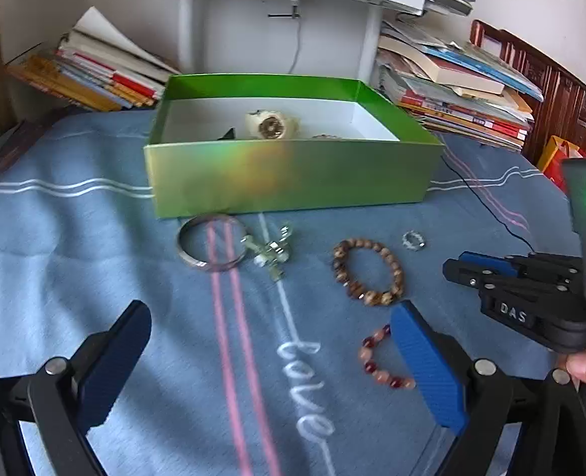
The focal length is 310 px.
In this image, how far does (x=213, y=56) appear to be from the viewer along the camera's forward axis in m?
0.513

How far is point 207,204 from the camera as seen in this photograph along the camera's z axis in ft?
0.829

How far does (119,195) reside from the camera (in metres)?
0.261

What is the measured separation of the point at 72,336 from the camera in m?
0.158

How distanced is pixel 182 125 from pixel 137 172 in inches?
3.71

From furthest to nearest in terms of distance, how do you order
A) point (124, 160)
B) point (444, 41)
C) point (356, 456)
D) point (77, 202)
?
point (444, 41), point (124, 160), point (77, 202), point (356, 456)

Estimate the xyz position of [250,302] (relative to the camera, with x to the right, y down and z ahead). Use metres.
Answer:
(-0.029, 0.044, 0.208)

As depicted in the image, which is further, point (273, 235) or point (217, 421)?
point (273, 235)

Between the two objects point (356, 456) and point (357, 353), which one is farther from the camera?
point (357, 353)

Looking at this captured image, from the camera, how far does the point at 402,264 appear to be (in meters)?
0.253

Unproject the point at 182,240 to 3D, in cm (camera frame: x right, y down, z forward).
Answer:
(-8.9, 0.2, 23.8)

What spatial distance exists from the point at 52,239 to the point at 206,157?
158 mm

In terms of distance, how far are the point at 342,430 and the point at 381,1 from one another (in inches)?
16.62

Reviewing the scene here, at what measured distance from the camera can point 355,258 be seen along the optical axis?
0.250m

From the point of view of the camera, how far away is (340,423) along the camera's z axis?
153 mm

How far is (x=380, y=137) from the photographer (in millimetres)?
378

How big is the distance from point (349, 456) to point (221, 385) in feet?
0.278

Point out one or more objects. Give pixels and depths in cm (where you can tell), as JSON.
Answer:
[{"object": "metal bangle", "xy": [209, 244]}, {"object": "watch", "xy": [272, 126], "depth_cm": 35.4}, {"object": "small charm", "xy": [273, 252], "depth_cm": 23.7}, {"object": "green box", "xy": [295, 171], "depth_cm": 25.0}]
